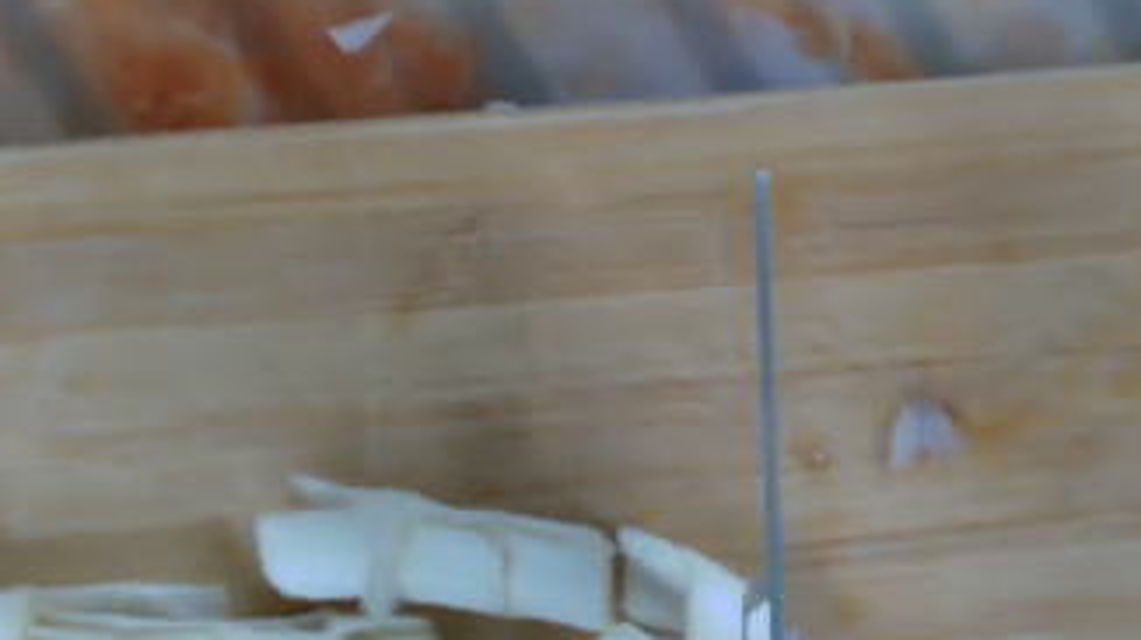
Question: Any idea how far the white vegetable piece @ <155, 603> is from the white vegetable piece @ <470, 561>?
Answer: About 0.064 m.

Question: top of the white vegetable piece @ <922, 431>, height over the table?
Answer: About 0.018 m.

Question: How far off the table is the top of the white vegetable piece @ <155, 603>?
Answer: About 0.029 m.

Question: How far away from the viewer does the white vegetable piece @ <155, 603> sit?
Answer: About 0.319 m.

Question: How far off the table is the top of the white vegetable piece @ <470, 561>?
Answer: About 0.033 m.

